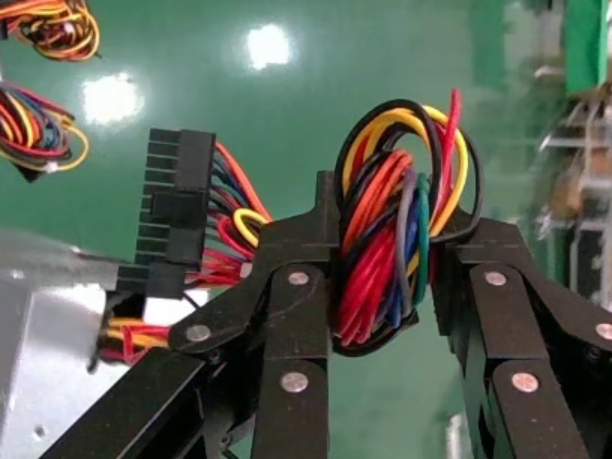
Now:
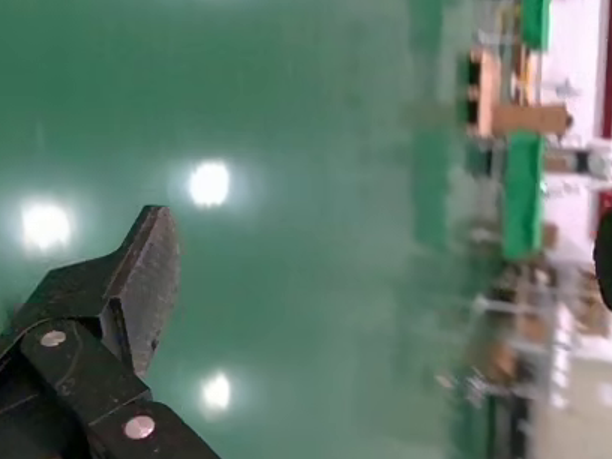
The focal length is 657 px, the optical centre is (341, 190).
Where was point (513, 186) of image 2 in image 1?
[575, 17]
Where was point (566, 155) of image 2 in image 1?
out of view
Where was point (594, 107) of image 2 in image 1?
out of view
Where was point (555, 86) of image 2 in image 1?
out of view
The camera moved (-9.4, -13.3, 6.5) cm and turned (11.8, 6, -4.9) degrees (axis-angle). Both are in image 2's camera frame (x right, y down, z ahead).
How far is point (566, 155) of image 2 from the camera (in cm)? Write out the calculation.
Match in image 1: out of view, so can't triangulate
Estimated depth: about 846.5 cm
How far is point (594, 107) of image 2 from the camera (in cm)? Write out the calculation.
Match in image 1: out of view, so can't triangulate
Estimated depth: about 1084.6 cm
